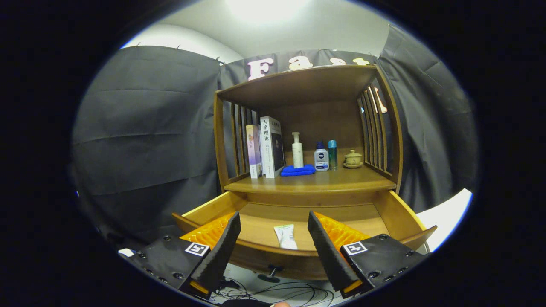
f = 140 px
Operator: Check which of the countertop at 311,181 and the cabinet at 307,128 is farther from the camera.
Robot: I'd go with the cabinet.
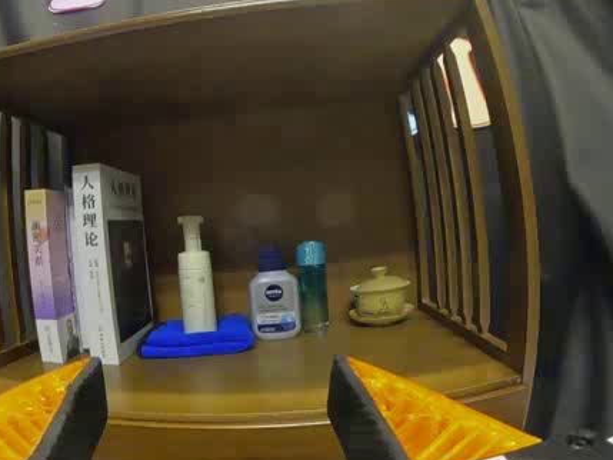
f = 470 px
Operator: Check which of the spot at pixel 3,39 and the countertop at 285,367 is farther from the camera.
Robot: I'd go with the spot at pixel 3,39.
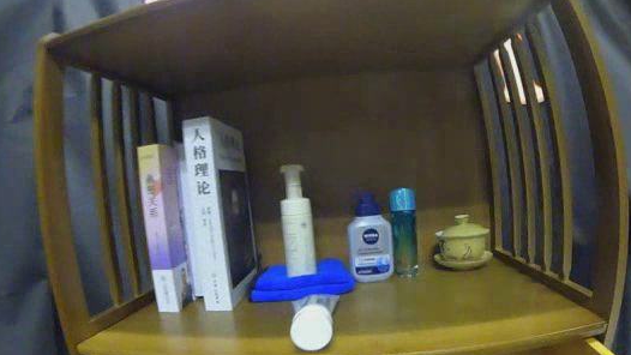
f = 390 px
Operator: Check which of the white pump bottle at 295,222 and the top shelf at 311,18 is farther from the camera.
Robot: I'd go with the white pump bottle.
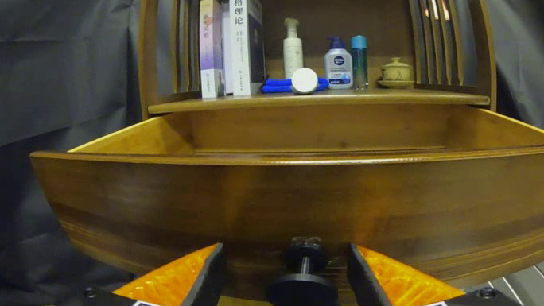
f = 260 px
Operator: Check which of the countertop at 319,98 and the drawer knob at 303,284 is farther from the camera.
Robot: I'd go with the countertop.
